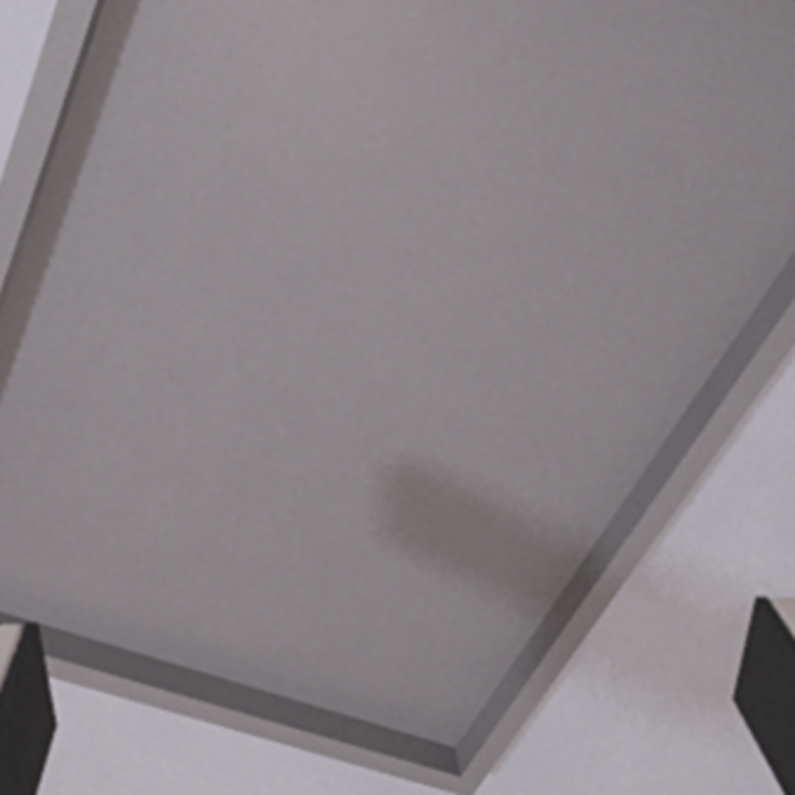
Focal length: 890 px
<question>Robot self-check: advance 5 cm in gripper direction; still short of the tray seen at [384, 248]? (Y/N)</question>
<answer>Y</answer>
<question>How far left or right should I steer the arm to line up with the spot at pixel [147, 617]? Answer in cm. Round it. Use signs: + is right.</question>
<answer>-5</answer>
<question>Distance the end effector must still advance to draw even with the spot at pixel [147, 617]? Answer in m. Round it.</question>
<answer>0.07</answer>
